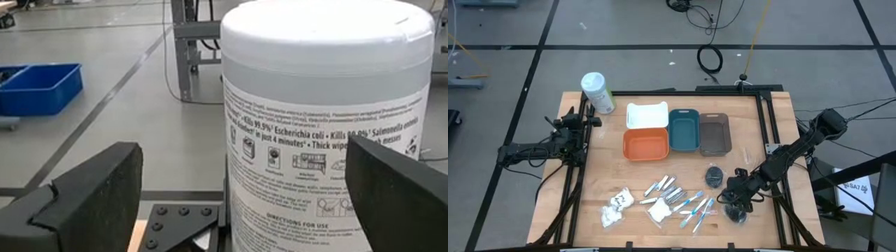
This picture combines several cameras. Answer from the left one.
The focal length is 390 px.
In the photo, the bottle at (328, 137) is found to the right of the gripper.
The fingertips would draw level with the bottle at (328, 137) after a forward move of 0.056 meters.
